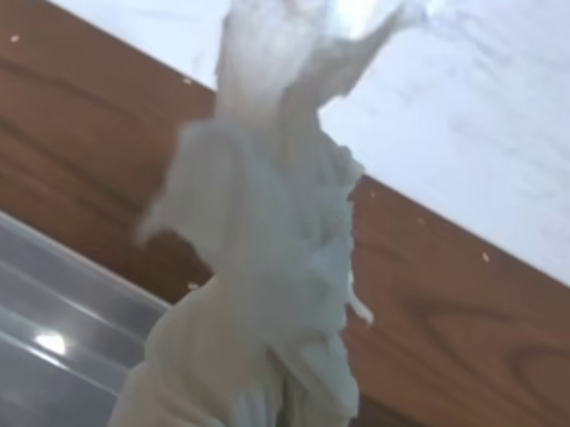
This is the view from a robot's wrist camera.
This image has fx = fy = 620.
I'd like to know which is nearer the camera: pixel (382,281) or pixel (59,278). Pixel (59,278).
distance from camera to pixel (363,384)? About 40.6 cm.
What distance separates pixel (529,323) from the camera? About 51.3 cm.
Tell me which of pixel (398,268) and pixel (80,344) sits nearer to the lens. Pixel (80,344).
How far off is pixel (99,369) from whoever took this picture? About 32.2 cm.
